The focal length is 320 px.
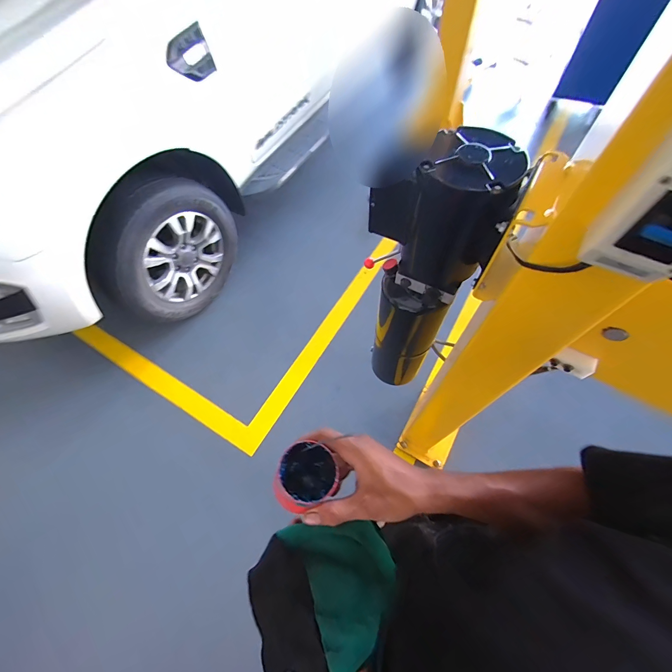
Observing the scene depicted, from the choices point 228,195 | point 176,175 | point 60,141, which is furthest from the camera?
point 228,195

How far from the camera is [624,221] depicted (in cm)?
26.9

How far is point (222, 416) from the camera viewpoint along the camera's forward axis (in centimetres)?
159.6

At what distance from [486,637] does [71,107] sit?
2012 mm

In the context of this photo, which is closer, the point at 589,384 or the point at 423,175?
the point at 423,175

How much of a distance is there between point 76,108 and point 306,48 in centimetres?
120.0

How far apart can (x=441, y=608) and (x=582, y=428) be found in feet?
3.501

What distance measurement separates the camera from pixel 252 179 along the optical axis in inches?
72.55

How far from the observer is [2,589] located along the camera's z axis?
4.384 feet

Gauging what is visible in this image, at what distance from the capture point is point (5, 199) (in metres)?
1.116

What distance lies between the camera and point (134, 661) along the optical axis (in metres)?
1.301

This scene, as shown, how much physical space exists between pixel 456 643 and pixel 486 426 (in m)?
1.085

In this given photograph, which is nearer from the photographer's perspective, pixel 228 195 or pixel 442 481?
pixel 442 481

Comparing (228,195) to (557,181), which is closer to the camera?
(557,181)

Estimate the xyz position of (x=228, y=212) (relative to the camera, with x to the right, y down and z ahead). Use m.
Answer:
(-0.615, -0.705, 1.805)

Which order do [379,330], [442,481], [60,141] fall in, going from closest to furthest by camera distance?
1. [442,481]
2. [379,330]
3. [60,141]

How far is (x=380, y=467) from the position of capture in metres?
0.348

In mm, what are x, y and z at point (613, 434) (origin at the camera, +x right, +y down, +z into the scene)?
(995, 352, 1132)

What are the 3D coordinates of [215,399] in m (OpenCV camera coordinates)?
(-0.782, 0.411, 2.044)

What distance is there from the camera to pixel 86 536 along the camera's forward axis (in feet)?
5.166

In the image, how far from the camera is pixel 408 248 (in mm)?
618

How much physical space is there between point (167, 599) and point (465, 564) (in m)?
1.648

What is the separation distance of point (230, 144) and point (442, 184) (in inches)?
64.70
